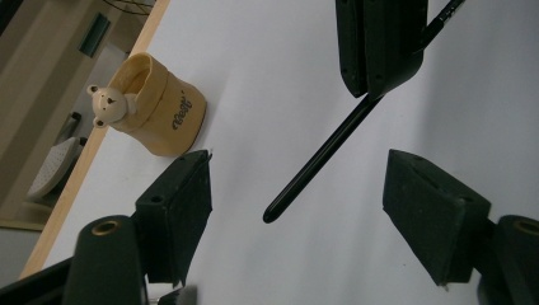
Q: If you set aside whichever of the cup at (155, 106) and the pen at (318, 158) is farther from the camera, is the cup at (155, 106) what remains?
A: no
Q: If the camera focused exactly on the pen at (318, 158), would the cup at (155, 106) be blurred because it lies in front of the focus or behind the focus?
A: behind the focus
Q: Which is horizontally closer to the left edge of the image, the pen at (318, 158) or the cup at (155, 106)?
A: the cup
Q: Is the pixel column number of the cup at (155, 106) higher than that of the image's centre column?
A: no
